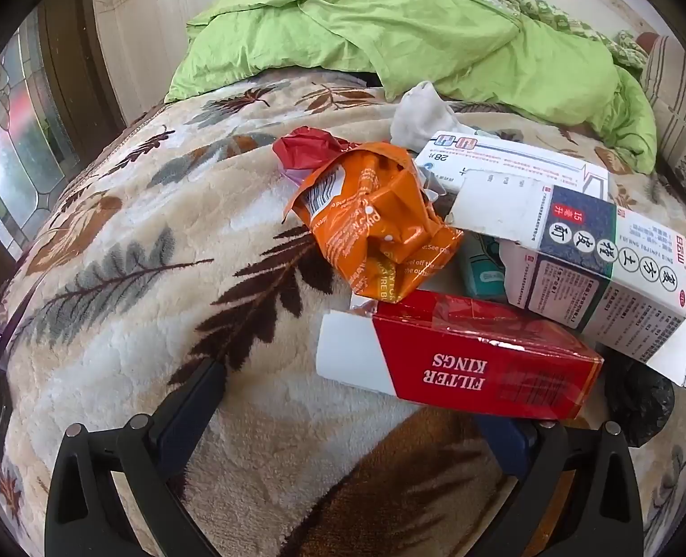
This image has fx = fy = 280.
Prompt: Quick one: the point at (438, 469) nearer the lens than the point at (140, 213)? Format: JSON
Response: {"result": true}

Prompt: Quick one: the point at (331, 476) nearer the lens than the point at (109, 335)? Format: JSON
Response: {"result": true}

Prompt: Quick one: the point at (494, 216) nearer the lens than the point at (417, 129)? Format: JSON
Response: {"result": true}

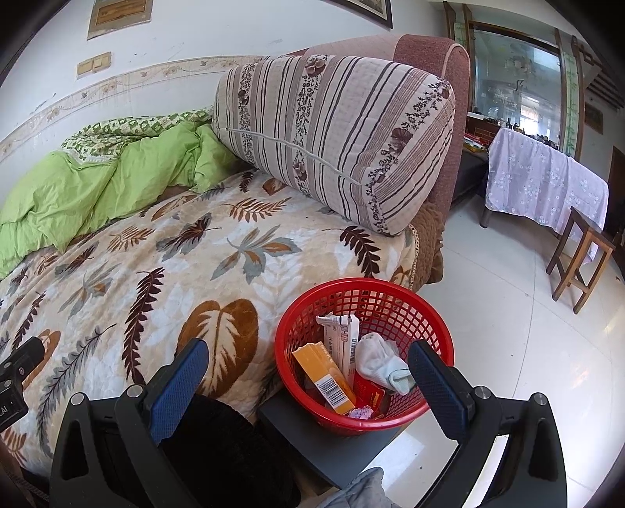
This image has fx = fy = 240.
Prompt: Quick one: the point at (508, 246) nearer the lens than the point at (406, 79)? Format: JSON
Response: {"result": false}

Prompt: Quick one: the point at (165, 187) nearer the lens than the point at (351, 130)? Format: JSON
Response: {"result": false}

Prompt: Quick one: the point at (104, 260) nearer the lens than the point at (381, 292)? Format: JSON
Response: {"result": false}

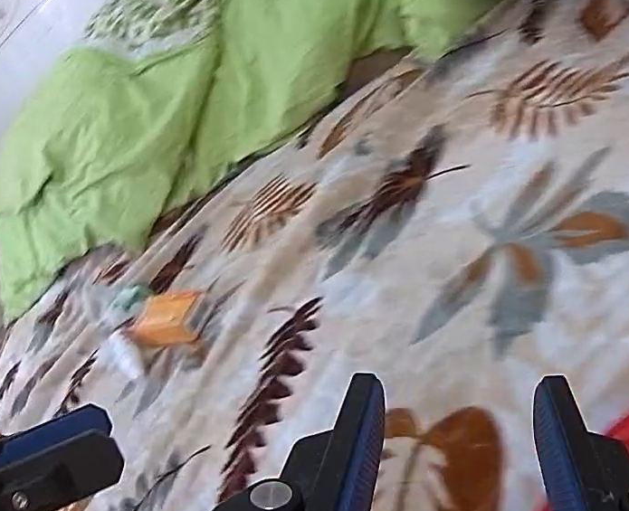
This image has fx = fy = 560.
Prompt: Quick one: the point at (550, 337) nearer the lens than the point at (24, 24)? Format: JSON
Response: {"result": true}

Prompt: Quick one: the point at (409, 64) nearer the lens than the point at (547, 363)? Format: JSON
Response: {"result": false}

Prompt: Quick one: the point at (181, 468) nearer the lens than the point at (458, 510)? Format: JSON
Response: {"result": false}

